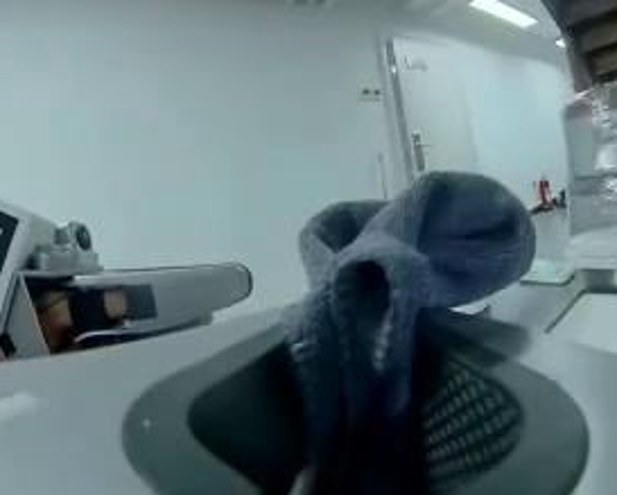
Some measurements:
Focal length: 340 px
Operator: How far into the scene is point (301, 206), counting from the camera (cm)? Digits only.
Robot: 227.8
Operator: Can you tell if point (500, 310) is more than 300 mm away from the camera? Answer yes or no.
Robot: Yes
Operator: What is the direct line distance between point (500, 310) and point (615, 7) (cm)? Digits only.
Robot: 209.9
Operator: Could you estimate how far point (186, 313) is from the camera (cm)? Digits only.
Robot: 19.7
